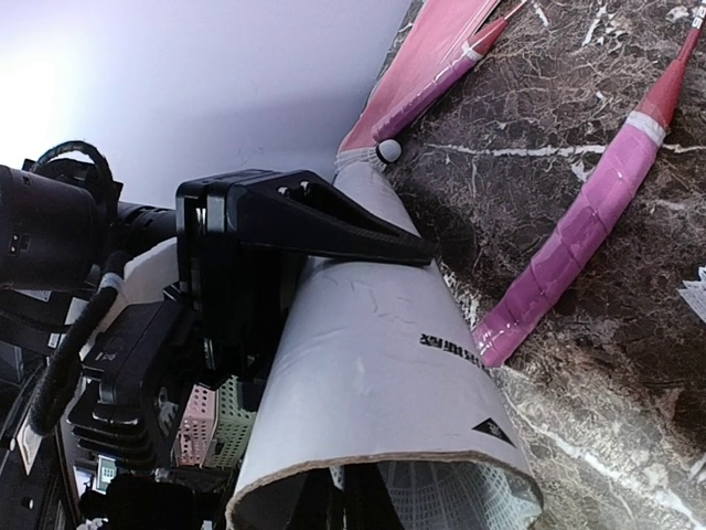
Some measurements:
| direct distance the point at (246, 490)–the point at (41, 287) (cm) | 15.2 |
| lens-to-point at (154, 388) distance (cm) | 8.8 |
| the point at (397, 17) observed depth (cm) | 57.3 |
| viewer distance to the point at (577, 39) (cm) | 20.9 |
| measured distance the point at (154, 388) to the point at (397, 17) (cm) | 69.6 |
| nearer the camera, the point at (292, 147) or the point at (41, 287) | point at (41, 287) |
